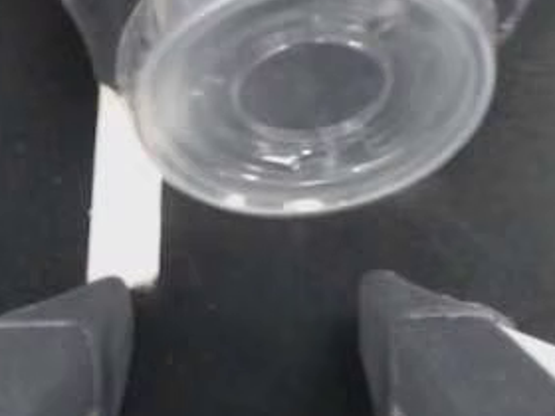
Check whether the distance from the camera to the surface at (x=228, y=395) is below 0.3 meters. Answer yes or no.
Yes
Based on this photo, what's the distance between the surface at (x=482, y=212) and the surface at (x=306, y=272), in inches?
1.0
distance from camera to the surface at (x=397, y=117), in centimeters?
14.1
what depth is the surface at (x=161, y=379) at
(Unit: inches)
6.3
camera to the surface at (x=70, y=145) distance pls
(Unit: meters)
0.167
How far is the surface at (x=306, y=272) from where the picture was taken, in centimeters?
16.5
